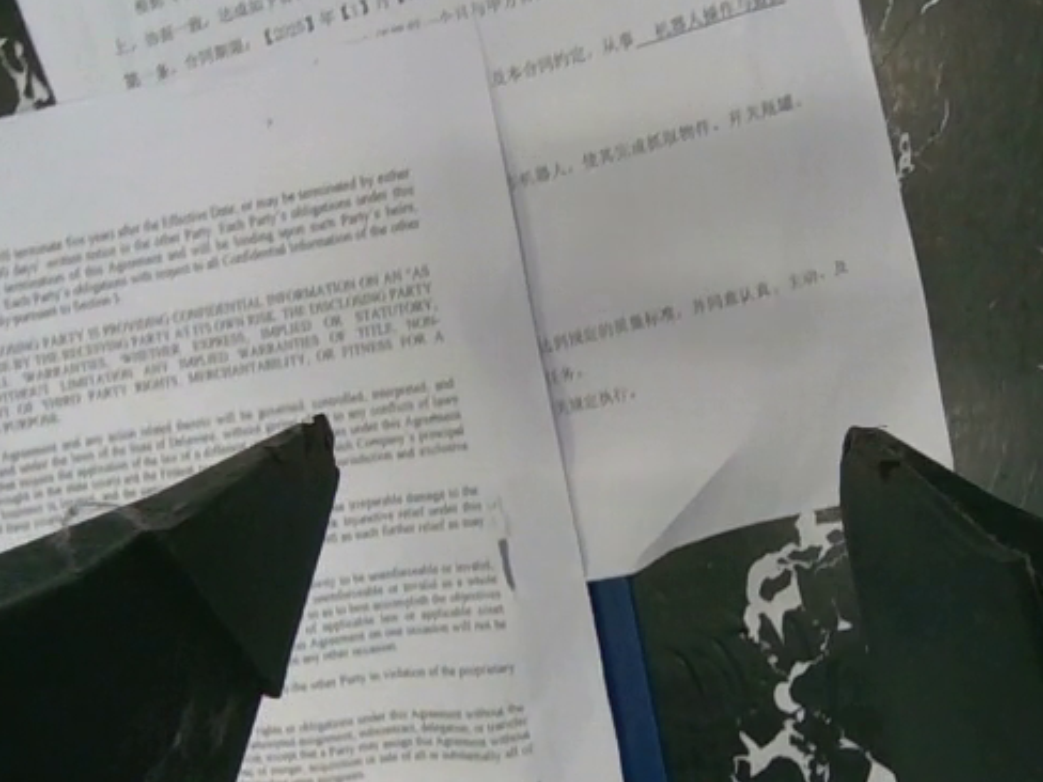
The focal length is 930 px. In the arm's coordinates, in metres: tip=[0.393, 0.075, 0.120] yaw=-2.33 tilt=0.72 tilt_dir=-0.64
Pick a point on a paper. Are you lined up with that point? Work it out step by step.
Paper: at (114, 280)
Spot straight below the gripper: (632, 342)
Gap right in the picture ≈ -0.144 m
Gap up in the picture ≈ 0.017 m
Picture right, in the arm's axes = (cos(yaw), sin(yaw)) = (cos(-2.33), sin(-2.33)) = (-0.688, -0.725)
Picture up, in the arm's axes = (-sin(yaw), cos(yaw)) = (0.725, -0.688)
Move = gap right · picture right + gap up · picture up = -0.144 · (-0.688, -0.725) + 0.017 · (0.725, -0.688) = (0.111, 0.093) m
New position = tip + move = (0.393, 0.075) + (0.111, 0.093) = (0.504, 0.168) m
Length of the move = √(0.111² + 0.093²) = 0.145 m
Lined up (within 0.02 m)? 0.145 ≥ 0.02, so no
